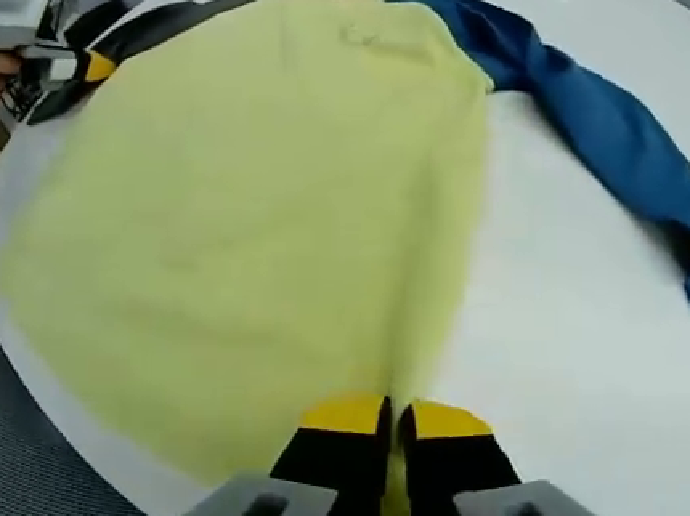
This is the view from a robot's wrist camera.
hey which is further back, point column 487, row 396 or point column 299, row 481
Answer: Between point column 487, row 396 and point column 299, row 481, the one lying at greater depth is point column 487, row 396.
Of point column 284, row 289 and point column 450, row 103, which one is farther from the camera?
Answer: Between point column 284, row 289 and point column 450, row 103, the one that lies farther from the camera is point column 450, row 103.
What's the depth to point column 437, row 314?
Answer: The image puts point column 437, row 314 at a depth of 130 millimetres.
